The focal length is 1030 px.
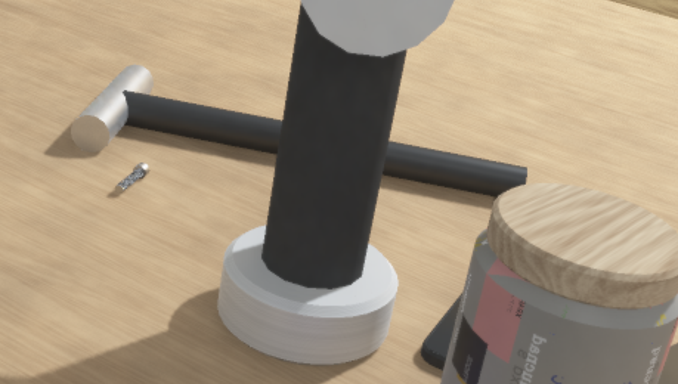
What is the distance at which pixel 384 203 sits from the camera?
0.69m

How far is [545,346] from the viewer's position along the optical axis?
38.7 centimetres

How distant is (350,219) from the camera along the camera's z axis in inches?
19.66

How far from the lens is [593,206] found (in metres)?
0.42

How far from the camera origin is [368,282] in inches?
20.69

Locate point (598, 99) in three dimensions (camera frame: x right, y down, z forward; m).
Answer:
(0.243, -0.086, 0.969)

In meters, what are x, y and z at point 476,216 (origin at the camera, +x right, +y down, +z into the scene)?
(0.092, 0.016, 0.698)

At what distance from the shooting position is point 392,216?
67.7 cm

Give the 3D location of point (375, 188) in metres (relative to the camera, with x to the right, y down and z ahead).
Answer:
(0.018, -0.002, 0.504)

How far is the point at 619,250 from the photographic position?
1.288 ft

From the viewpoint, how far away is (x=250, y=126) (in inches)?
28.29

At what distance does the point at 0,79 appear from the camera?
777mm
